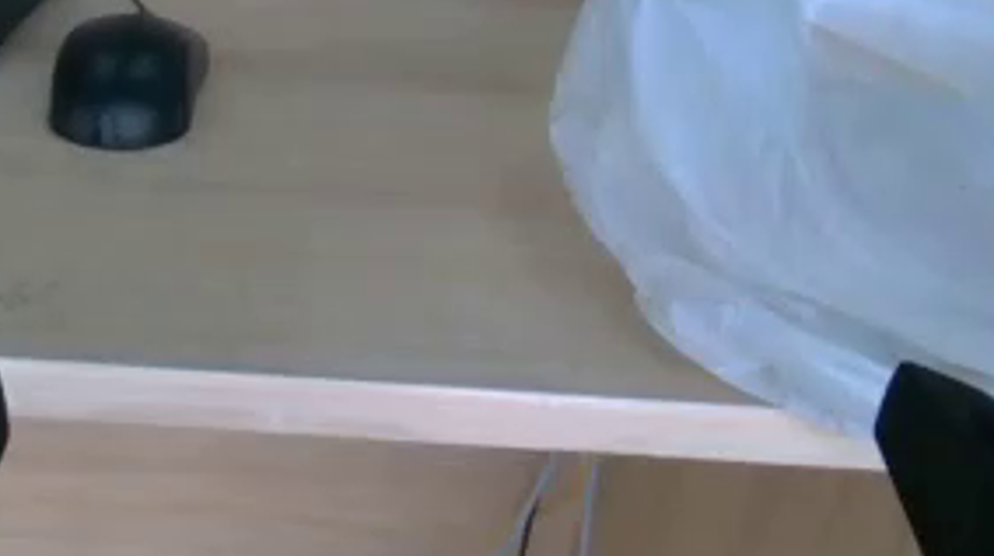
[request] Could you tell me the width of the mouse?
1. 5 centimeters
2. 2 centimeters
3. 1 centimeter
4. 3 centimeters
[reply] 1. 5 centimeters
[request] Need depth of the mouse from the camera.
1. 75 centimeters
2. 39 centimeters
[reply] 2. 39 centimeters
